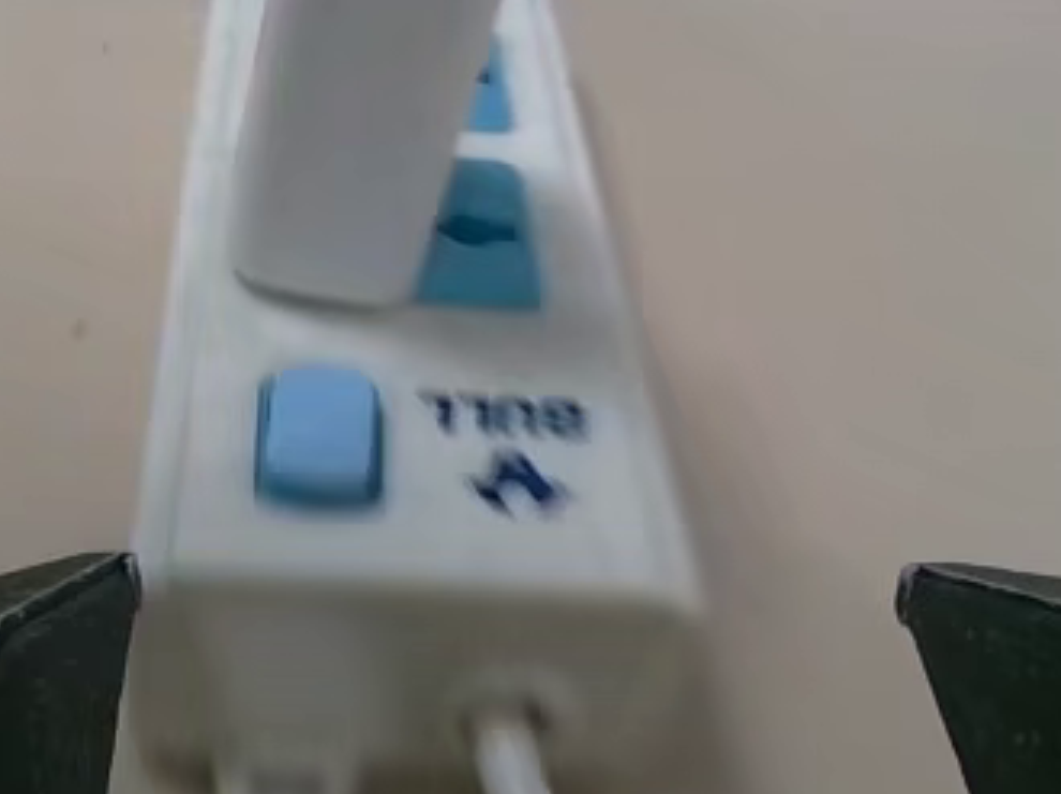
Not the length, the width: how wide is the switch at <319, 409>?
1.2 cm
